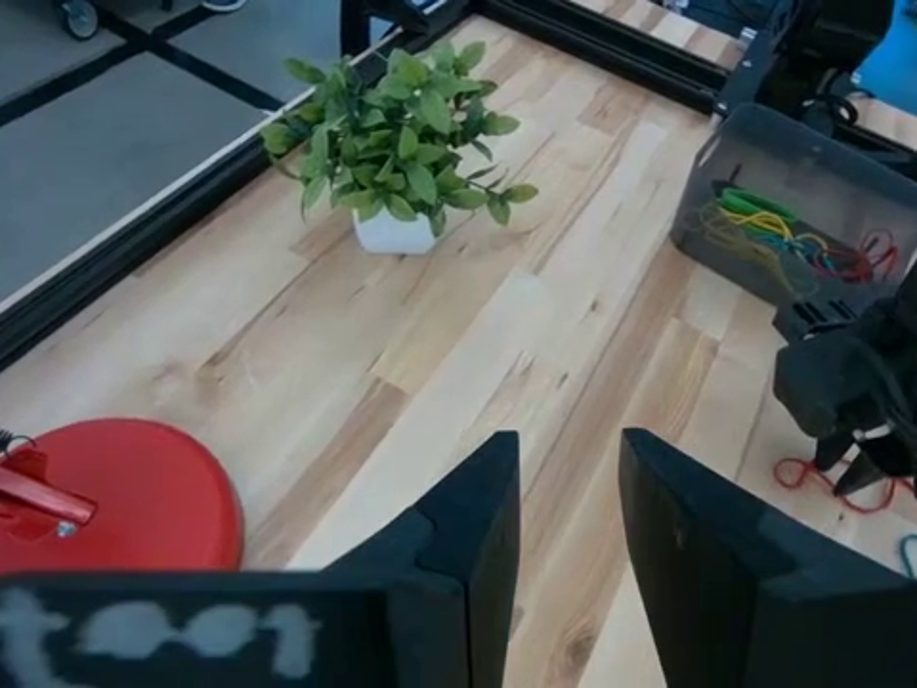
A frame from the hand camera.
How far is the plant from the end of the gripper fingers (cm)? Return JSON.
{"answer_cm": 33.2}
